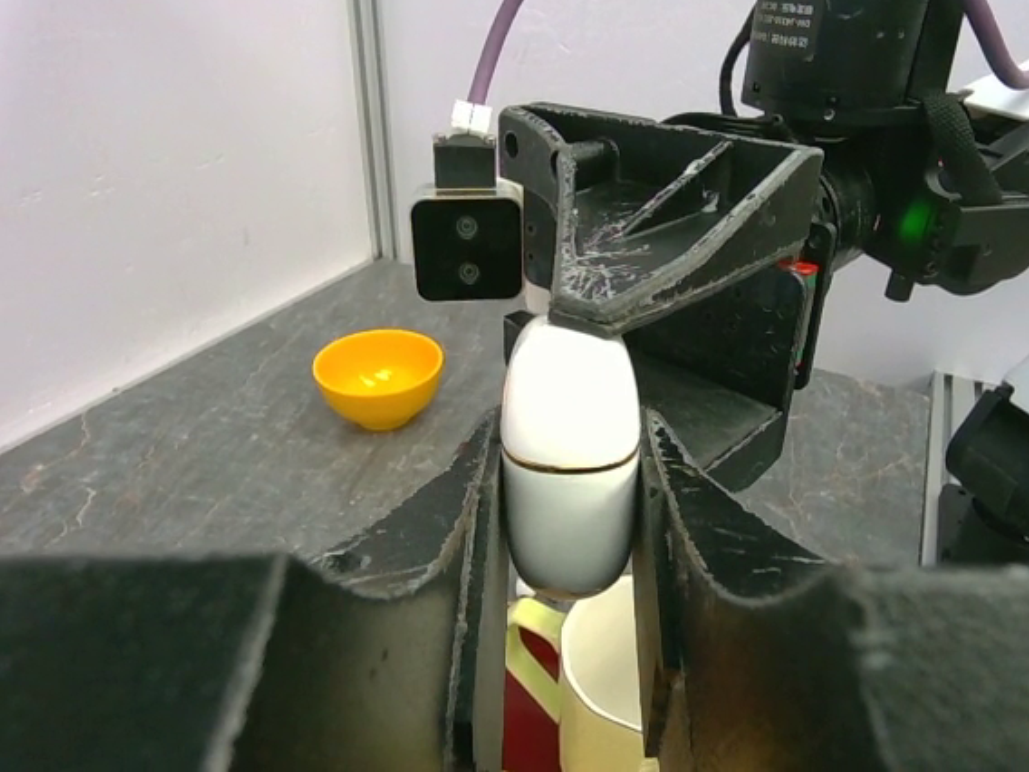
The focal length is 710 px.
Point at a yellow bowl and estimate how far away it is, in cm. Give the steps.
Position in the image: (372, 395)
Opposite edges: (316, 380), (439, 380)
Apparent size = 439 - 316 = 123 px
Real size ≈ 10.5 cm
Distance = focal length · real size / apparent size = 710 · 10.5 / 123 = 60.6 cm
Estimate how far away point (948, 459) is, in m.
0.468
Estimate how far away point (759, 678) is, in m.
0.052
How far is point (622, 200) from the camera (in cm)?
18.2
